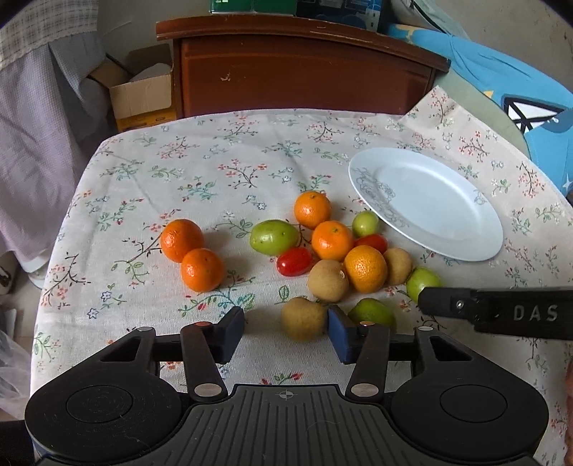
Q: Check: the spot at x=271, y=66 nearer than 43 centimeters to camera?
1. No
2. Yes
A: 2. Yes
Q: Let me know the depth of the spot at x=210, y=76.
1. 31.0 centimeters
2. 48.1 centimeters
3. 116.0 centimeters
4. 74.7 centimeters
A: 1. 31.0 centimeters
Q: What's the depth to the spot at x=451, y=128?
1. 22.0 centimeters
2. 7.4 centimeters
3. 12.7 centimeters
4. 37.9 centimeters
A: 4. 37.9 centimeters
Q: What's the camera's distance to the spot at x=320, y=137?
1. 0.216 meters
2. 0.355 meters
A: 2. 0.355 meters
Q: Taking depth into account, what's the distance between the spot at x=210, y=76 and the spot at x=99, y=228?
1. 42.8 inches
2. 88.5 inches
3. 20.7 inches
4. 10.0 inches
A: 4. 10.0 inches
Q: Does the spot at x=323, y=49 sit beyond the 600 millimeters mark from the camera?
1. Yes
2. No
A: 2. No
